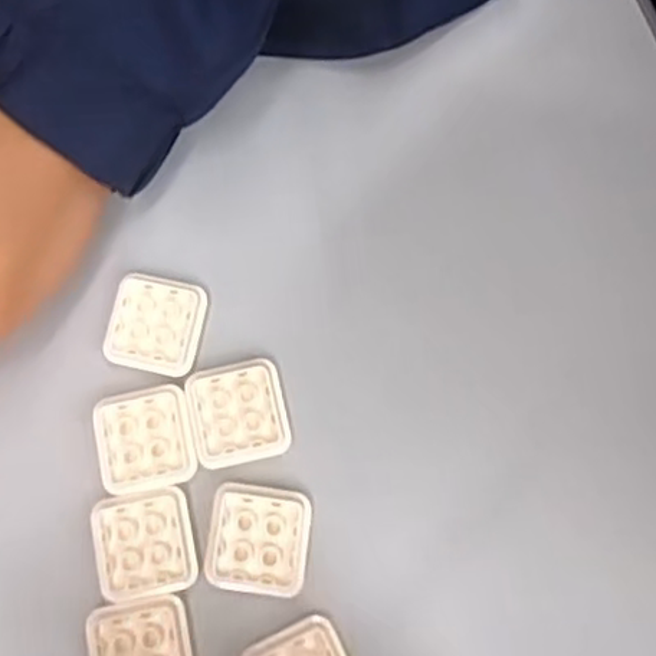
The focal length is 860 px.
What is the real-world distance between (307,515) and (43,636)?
82mm

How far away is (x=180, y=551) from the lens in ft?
0.81

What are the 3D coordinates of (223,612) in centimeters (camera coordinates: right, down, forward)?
(-3.0, 7.8, 25.3)

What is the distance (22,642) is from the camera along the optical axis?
0.825 feet

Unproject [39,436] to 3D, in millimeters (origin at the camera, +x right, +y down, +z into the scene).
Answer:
(-87, 32, 259)

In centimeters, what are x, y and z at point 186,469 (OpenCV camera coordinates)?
(-4.1, 4.0, 25.2)

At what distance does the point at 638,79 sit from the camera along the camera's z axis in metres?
0.27

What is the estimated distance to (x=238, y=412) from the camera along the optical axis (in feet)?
0.83

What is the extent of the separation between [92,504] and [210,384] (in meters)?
0.05

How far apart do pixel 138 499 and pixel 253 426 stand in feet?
0.13

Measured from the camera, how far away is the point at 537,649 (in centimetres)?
25.3

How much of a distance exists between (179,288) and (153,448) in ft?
0.15

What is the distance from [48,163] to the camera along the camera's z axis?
0.725ft

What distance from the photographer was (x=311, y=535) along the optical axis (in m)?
0.25

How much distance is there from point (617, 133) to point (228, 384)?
0.14 metres

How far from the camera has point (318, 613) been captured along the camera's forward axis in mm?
251

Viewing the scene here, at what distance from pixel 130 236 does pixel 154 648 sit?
0.12 m

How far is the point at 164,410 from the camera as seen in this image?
0.830 ft
